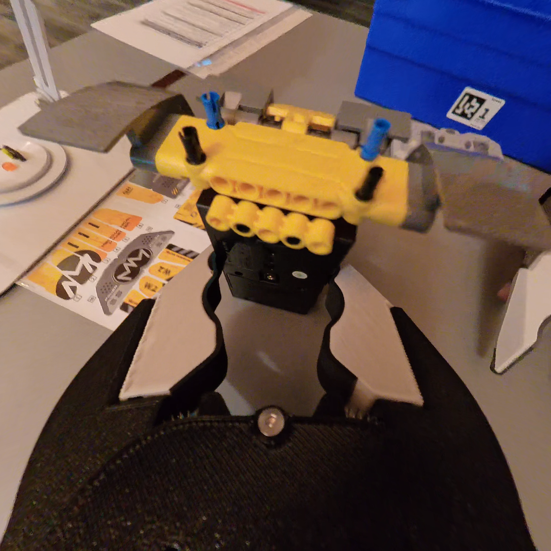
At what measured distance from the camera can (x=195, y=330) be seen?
0.08 metres

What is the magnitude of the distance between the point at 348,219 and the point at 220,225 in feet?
0.14

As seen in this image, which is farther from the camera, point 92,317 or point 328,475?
point 92,317

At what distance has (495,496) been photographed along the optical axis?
0.04 m

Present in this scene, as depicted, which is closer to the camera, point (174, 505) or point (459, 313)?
point (174, 505)

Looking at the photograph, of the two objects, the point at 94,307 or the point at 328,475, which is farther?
the point at 94,307

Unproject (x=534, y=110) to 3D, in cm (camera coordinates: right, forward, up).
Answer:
(25.4, 22.6, 16.2)

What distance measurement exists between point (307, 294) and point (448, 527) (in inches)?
3.88

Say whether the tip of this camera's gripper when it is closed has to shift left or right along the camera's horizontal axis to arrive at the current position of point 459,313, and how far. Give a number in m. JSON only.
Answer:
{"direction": "right", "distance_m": 0.144}

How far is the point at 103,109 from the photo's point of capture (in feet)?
0.22

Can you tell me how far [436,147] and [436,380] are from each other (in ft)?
0.23

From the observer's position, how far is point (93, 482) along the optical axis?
0.145 feet

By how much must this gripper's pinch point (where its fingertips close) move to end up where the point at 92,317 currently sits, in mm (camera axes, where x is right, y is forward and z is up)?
(-128, 10, -44)

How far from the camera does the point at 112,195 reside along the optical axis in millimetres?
209

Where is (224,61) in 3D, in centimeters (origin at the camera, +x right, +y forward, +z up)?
(-7.1, 31.8, 29.5)

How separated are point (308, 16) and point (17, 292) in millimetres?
569

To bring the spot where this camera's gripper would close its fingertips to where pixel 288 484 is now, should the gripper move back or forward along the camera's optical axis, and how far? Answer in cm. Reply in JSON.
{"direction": "back", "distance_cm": 11.0}

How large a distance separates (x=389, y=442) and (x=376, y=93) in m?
0.37

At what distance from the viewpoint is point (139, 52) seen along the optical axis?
31.3 centimetres

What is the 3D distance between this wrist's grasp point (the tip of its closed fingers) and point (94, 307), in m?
0.14

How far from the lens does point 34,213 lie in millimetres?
191

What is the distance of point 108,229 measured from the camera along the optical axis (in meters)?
0.19

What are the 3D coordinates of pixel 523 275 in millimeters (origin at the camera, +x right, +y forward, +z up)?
(147, 137, 0)

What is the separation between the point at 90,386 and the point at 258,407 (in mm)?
107

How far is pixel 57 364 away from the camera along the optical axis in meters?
0.15

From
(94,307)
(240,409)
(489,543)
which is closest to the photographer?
(489,543)

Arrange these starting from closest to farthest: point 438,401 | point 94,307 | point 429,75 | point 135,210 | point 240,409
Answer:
point 438,401 < point 240,409 < point 94,307 < point 135,210 < point 429,75
